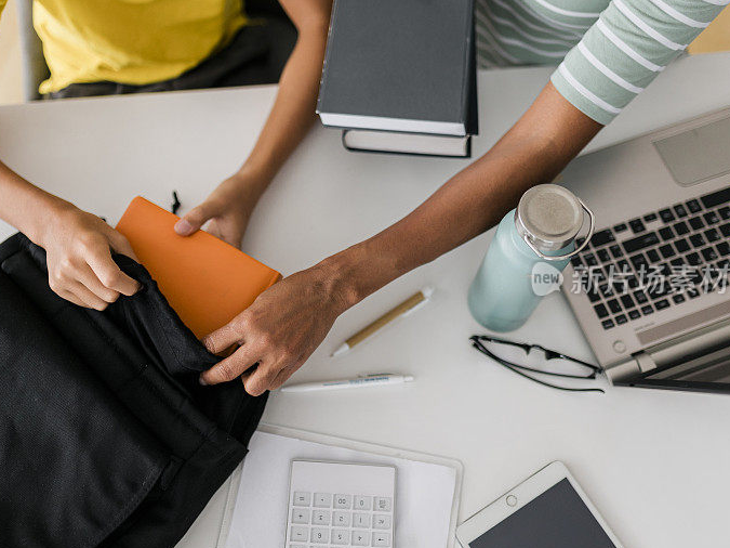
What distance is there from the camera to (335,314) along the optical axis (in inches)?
27.8

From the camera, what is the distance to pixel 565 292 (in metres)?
0.77

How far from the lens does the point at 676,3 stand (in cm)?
66

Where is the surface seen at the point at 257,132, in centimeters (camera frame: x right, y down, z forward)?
(-16, -21, 89)

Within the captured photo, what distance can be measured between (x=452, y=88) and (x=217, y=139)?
36 cm

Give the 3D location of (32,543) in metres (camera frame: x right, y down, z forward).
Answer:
(-0.34, 0.27, 0.59)

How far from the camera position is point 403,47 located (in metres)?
0.74

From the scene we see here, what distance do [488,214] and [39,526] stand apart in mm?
614

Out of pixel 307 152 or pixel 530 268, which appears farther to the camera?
pixel 307 152

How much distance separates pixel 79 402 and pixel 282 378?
219 millimetres

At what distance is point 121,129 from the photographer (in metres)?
0.89

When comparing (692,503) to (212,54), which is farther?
(212,54)

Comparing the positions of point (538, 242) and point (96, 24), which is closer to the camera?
point (538, 242)

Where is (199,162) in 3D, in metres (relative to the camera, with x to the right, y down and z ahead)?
(-0.25, -0.16, 0.87)

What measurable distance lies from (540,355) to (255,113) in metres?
0.54

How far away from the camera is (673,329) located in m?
0.74

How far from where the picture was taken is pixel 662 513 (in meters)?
0.71

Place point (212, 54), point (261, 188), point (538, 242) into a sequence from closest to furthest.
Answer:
point (538, 242) < point (261, 188) < point (212, 54)

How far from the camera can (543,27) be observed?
0.92 metres

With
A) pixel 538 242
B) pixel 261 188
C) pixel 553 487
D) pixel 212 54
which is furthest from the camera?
pixel 212 54

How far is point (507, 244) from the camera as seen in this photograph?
641 mm

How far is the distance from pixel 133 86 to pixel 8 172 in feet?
0.99

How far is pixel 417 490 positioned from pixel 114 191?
1.94 feet
